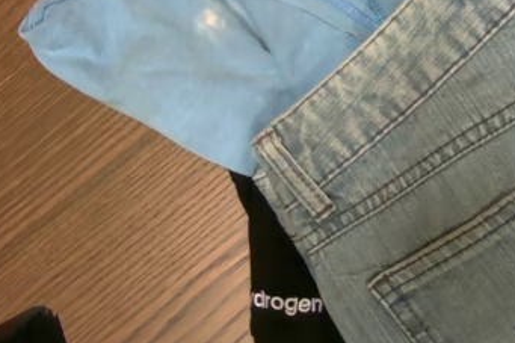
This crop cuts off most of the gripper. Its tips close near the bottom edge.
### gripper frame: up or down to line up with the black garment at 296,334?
down

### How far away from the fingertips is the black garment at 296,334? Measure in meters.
0.175

